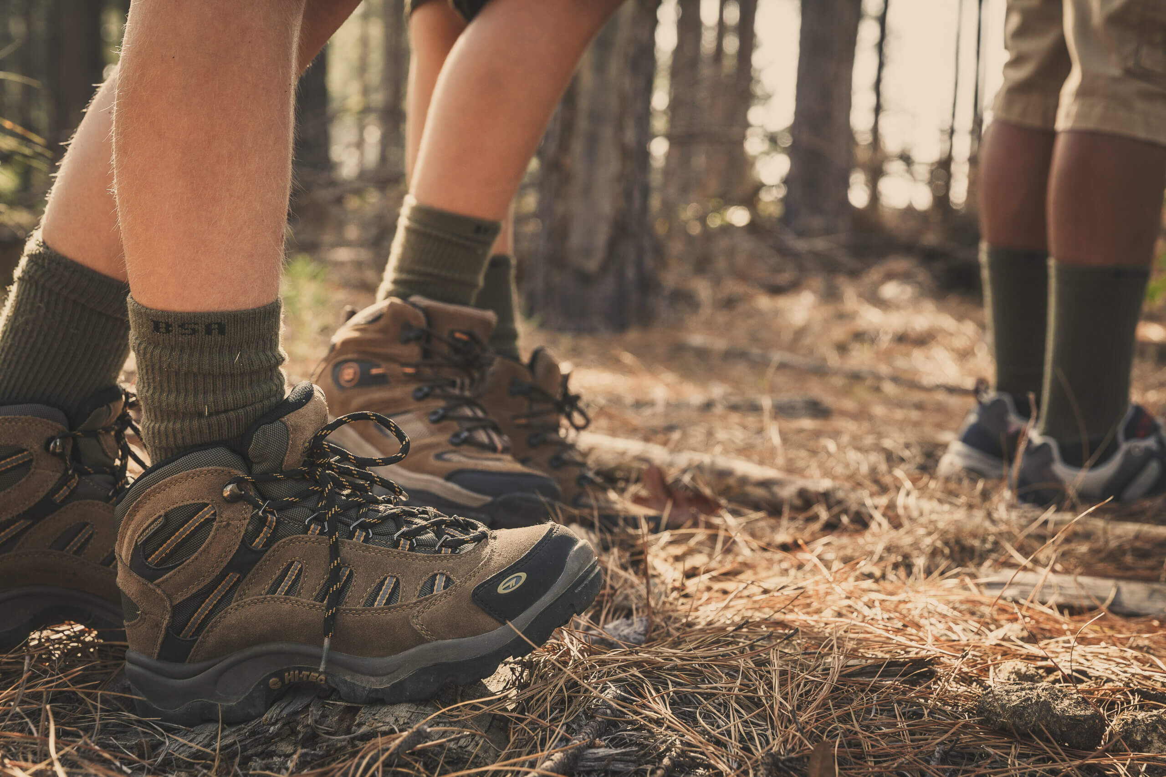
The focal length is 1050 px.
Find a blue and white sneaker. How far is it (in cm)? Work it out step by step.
Location: (985, 439)
Edge pixels: (950, 477), (1015, 401)
Size in the image = sqrt((1015 - 950)^2 + (477 - 401)^2) = 100 px
Physical size ≈ 10.6 cm
Distance = focal length * physical size / size in the image = 1050 * 10.6 / 100 = 111.3 cm
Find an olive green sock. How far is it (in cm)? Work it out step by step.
Location: (1089, 357)
Edge pixels: (1075, 464), (1101, 268)
Size in the image = sqrt((1101 - 1075)^2 + (464 - 268)^2) = 198 px
Physical size ≈ 19.6 cm
Distance = focal length * physical size / size in the image = 1050 * 19.6 / 198 = 103.9 cm
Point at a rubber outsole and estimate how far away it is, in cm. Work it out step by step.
Location: (367, 683)
Edge pixels: (140, 714), (598, 592)
Size in the image = sqrt((598 - 140)^2 + (714 - 592)^2) = 474 px
Physical size ≈ 27.2 cm
Distance = focal length * physical size / size in the image = 1050 * 27.2 / 474 = 60.3 cm
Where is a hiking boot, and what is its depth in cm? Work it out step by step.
Location: (323, 578)
Edge pixels: (120, 567), (596, 588)
Size in the image = sqrt((596 - 120)^2 + (588 - 567)^2) = 476 px
Physical size ≈ 27.7 cm
Distance = focal length * physical size / size in the image = 1050 * 27.7 / 476 = 61.1 cm
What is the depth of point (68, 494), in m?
0.671
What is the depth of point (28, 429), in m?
0.654
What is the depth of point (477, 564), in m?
0.620
